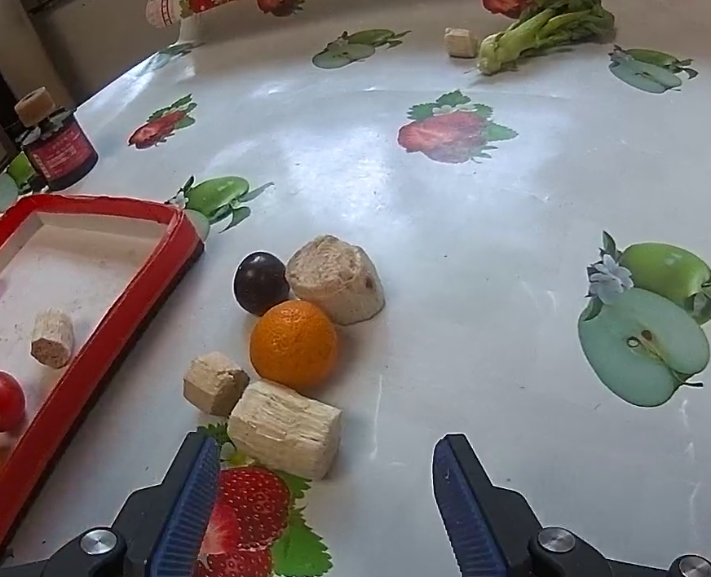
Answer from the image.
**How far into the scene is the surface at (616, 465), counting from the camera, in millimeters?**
About 154 mm.

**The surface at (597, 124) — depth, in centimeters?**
It's 28.7 cm away.

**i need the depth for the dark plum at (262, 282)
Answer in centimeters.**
Looks like 22.3 cm.

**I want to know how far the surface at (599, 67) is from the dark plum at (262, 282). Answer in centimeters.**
roughly 31.6 cm

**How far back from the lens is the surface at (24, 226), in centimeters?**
Depth: 34.5 cm.

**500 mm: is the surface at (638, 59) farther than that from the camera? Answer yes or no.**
No.

